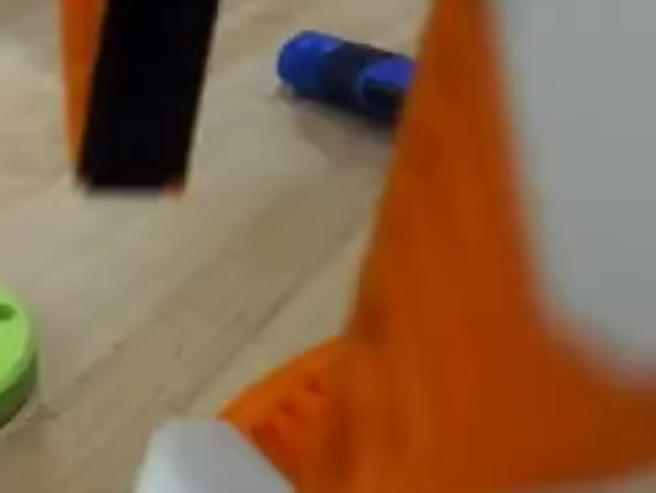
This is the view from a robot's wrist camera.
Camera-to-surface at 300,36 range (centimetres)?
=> 60.8
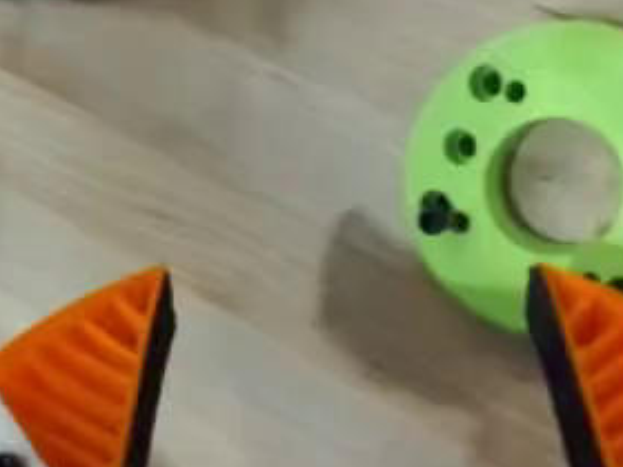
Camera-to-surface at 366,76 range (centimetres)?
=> 26.5
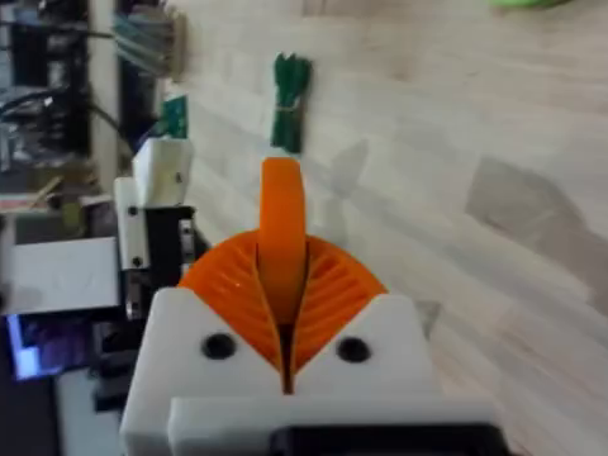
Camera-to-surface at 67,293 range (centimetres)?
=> 35.7
